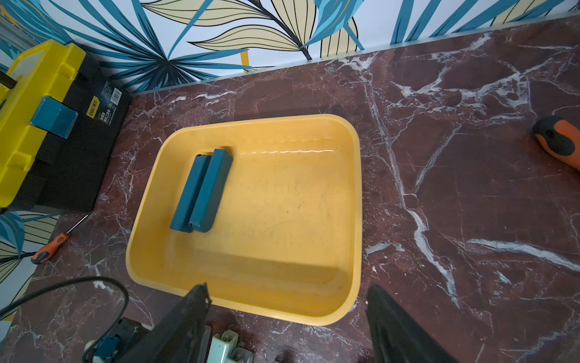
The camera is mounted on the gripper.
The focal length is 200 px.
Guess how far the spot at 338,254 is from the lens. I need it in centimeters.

29.4cm or so.

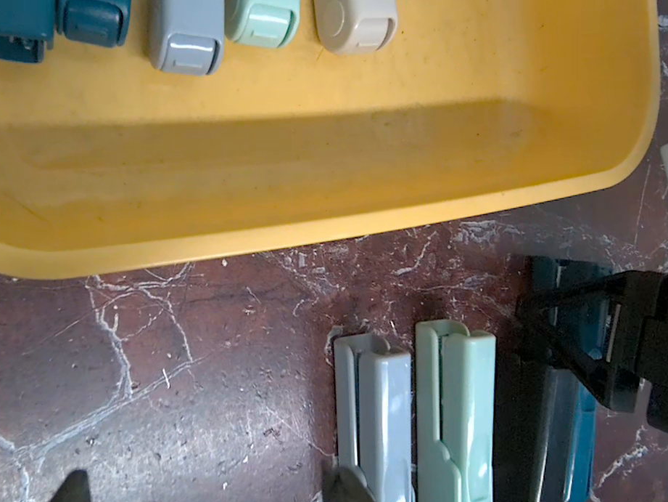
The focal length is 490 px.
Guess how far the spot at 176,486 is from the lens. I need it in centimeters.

23.0cm or so.

